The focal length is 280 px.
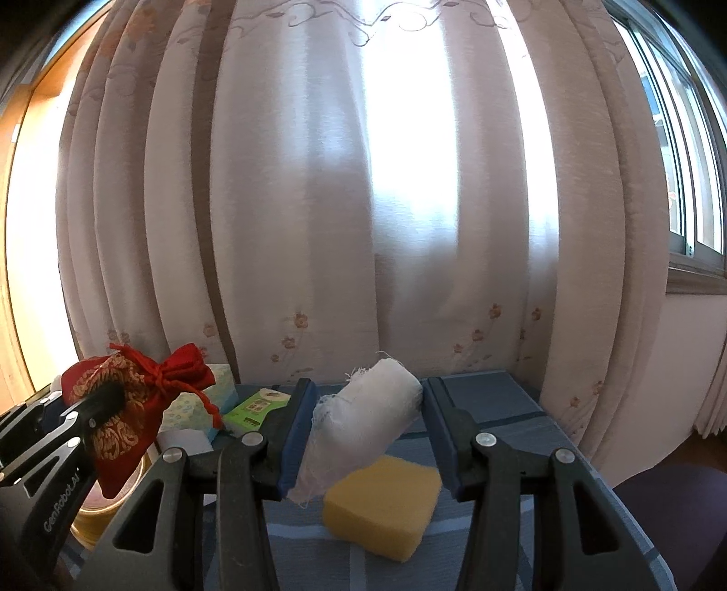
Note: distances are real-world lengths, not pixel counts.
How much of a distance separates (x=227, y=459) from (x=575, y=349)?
0.297 m

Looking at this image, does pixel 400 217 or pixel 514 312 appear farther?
pixel 514 312

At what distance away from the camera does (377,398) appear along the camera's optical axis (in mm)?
99

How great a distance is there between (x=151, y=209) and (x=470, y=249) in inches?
15.48

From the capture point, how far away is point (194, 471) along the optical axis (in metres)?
0.059

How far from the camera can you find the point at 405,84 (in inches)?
9.45

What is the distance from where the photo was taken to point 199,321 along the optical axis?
0.314 metres

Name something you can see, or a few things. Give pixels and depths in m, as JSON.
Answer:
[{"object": "white gauze roll", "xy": [363, 418], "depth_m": 0.095}, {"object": "yellow sponge", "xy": [386, 505], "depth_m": 0.134}, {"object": "table", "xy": [500, 409], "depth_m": 0.271}]

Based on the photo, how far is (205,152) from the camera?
0.835ft

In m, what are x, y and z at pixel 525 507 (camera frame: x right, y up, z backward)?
(0.118, -0.145, -0.145)

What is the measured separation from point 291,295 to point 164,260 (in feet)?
0.582

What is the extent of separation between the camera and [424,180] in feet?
0.907

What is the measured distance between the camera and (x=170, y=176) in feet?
0.792

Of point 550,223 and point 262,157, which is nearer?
point 262,157

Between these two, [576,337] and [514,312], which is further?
[514,312]

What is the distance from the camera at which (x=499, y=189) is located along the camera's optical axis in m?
0.262

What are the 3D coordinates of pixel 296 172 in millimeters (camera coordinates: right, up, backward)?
(-72, 145, -257)

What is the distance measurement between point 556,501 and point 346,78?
14.28 inches
